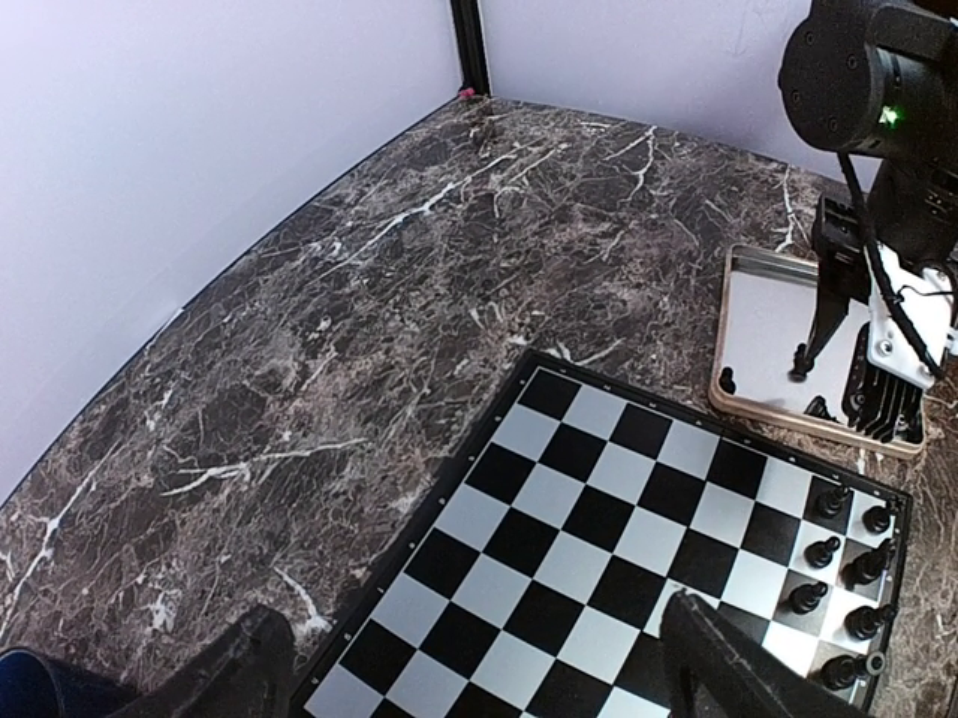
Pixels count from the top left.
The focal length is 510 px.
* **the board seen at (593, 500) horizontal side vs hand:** right
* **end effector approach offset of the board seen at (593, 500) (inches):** 6.2
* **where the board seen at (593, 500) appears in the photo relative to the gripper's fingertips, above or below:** above
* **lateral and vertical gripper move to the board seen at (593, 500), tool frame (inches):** right 2.7 / down 3.8
